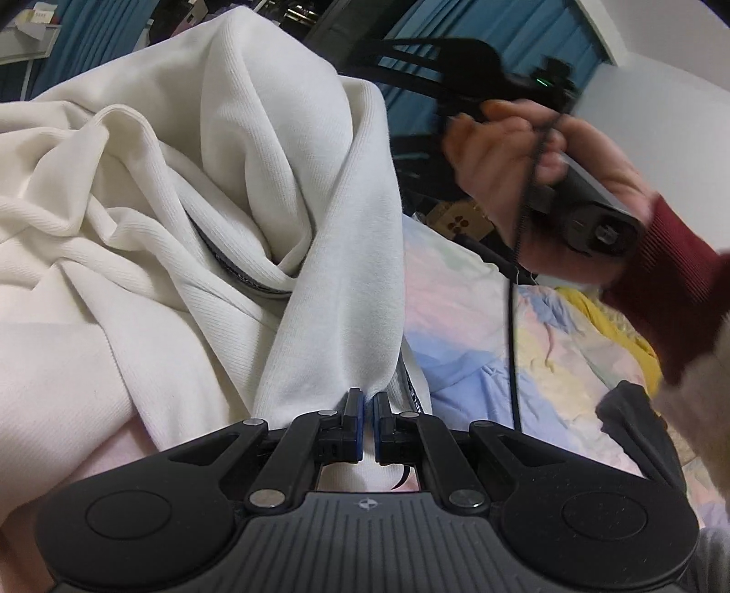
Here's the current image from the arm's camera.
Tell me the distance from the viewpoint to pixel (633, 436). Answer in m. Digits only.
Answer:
0.652
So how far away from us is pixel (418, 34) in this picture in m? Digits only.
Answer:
1.261
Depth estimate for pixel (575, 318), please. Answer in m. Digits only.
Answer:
1.085
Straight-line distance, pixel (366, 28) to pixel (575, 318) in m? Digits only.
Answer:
1.789
